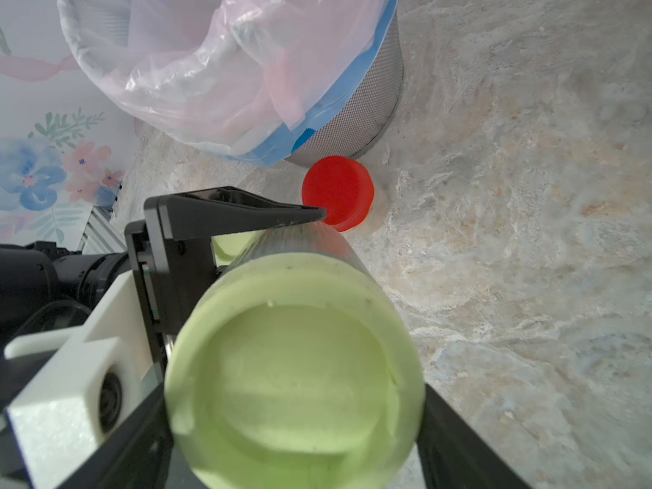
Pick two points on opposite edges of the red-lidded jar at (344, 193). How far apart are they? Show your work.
Physical size ≈ 7.2 cm
Edge pixels: (308, 171), (369, 209)
Apparent size = √((369 - 308)² + (209 - 171)²) = 72 px
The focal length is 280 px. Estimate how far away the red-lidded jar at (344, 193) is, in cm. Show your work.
Depth = focal length × physical size / apparent size = 280 × 7.2 / 72 = 28.0 cm
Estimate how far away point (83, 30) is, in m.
0.228
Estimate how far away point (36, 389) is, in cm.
8.0
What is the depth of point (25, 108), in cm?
51.4
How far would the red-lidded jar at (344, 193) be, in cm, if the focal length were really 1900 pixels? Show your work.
Depth = focal length × physical size / apparent size = 1900 × 7.2 / 72 = 190.0 cm
